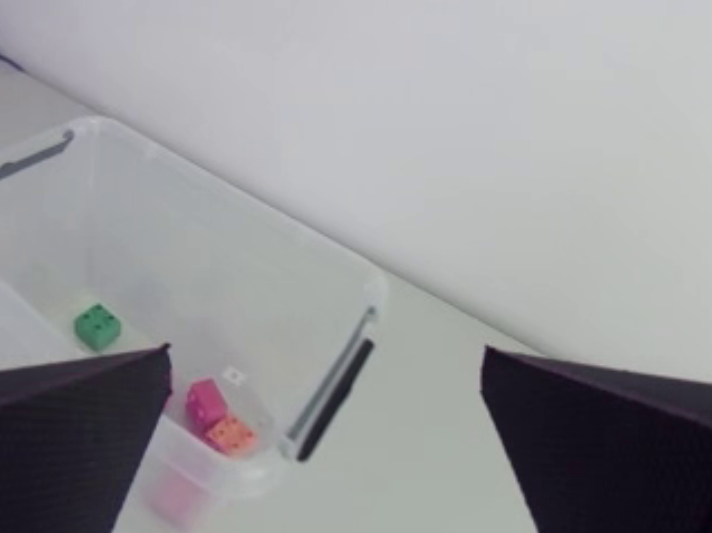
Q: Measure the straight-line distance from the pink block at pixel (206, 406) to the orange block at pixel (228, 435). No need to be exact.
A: 3 centimeters
